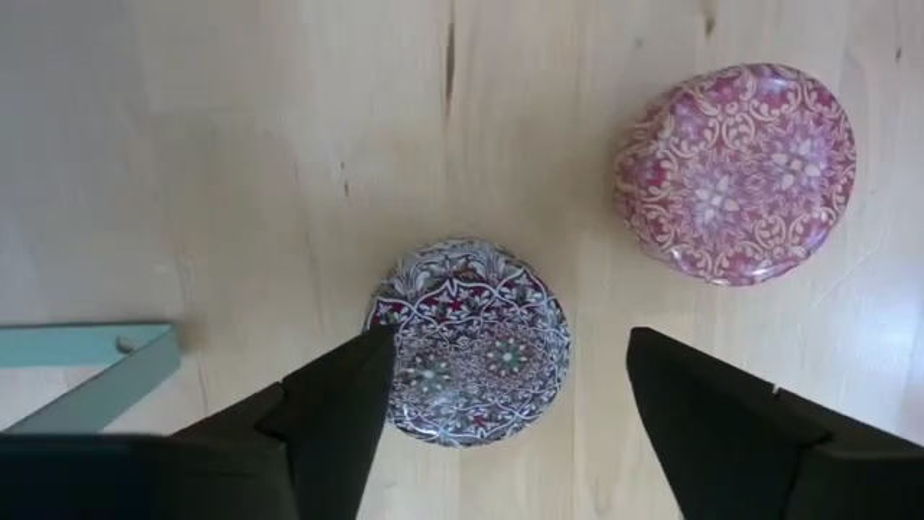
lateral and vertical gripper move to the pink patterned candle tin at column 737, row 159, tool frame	right by 2.7 inches / up by 1.5 inches
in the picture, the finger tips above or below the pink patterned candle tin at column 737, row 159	below
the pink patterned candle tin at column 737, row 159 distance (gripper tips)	3.4 inches
